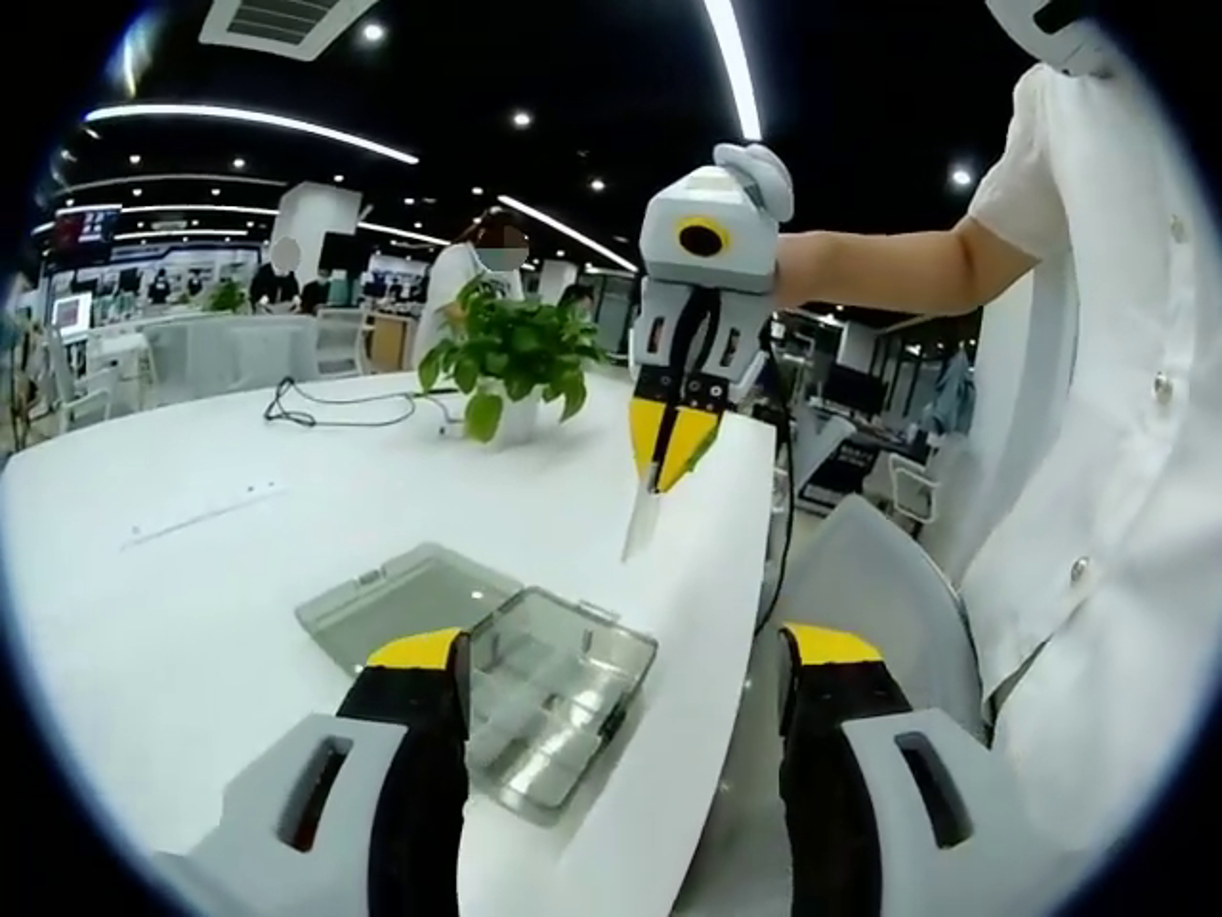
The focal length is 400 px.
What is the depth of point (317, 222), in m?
3.325
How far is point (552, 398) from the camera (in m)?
0.869
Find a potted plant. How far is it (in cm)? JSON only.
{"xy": [516, 354], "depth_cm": 66.1}
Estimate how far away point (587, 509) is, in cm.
57.0
